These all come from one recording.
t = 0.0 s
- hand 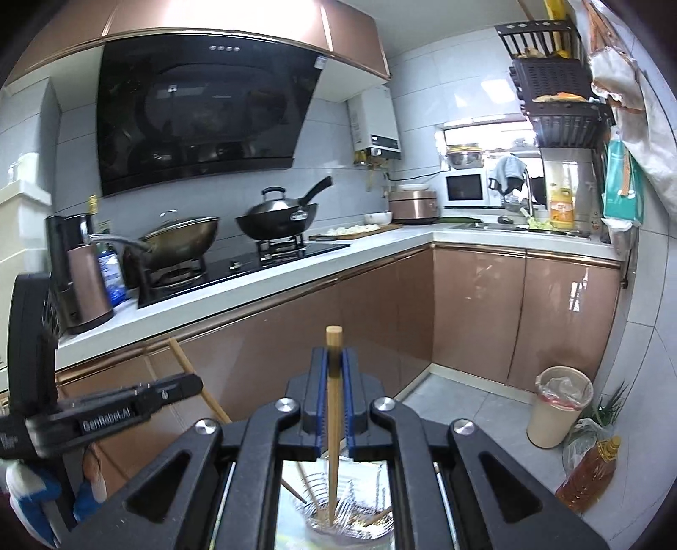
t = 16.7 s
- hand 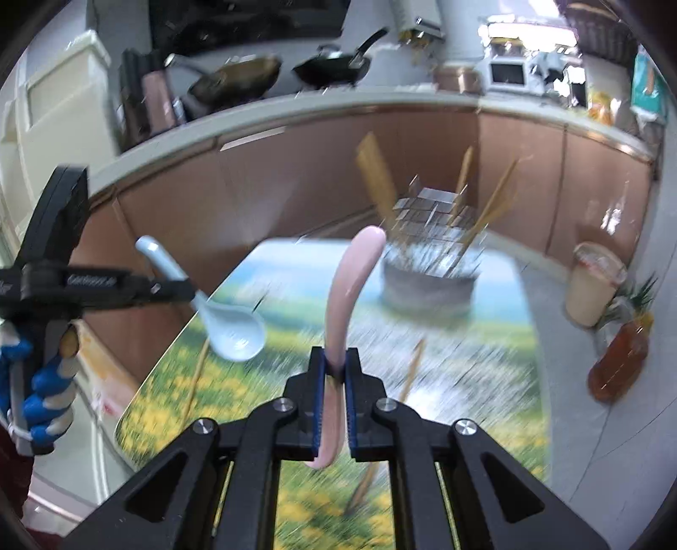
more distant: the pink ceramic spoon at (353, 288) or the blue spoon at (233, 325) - The blue spoon
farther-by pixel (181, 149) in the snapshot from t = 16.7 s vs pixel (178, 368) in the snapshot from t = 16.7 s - 69 mm
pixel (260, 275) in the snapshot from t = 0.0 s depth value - 637 mm
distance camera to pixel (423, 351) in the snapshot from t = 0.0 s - 1225 mm
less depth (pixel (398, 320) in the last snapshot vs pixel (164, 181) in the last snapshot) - Pixel (398, 320) in the last snapshot
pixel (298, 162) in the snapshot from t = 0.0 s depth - 1236 mm
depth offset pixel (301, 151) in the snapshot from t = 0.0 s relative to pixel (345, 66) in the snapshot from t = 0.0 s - 370 mm
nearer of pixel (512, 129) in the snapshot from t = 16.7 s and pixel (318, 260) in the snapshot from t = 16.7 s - Pixel (318, 260) in the snapshot from t = 16.7 s
